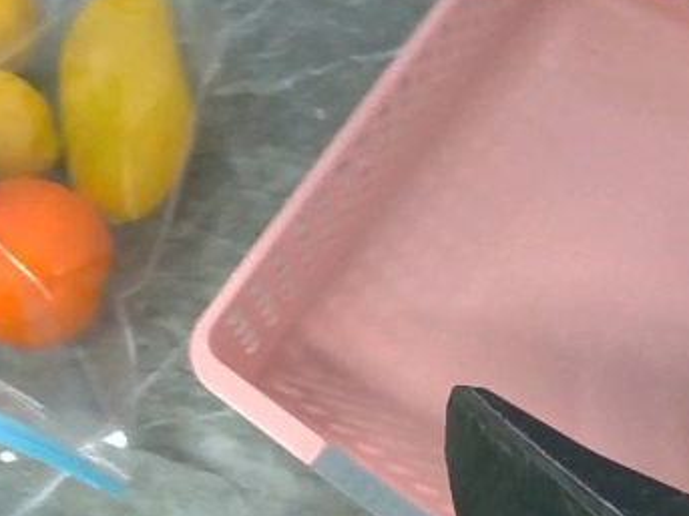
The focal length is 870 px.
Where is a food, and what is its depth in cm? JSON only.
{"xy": [123, 67], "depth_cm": 40.3}
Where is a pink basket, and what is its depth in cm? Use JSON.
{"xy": [637, 217], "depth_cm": 40.0}
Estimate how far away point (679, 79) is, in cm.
41.5
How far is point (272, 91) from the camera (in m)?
0.45
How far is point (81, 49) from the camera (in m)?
0.41
